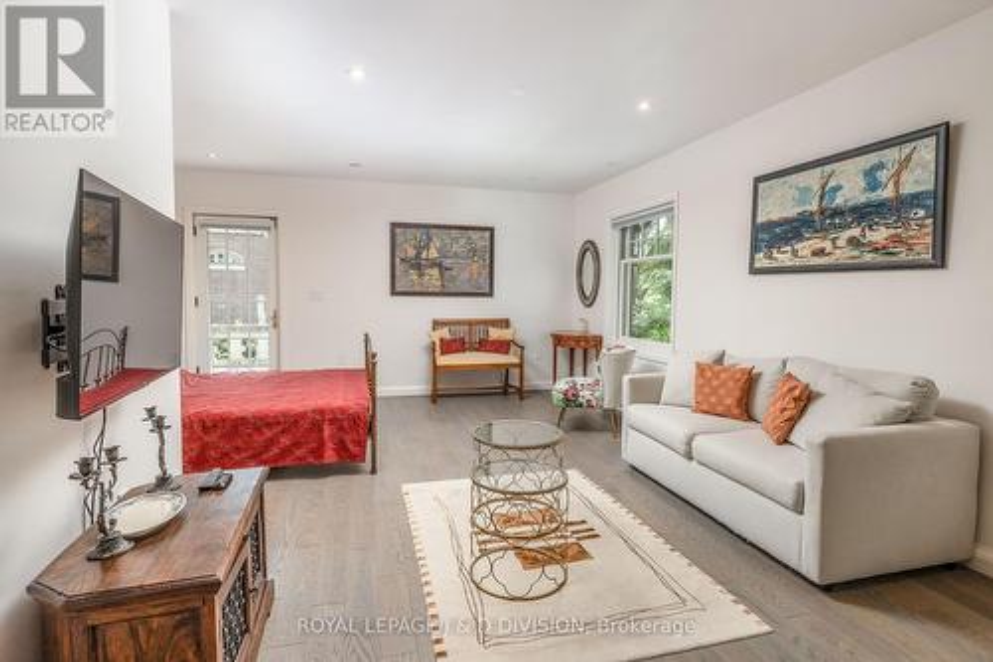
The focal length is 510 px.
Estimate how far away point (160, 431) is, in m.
1.728
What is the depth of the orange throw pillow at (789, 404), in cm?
276.6
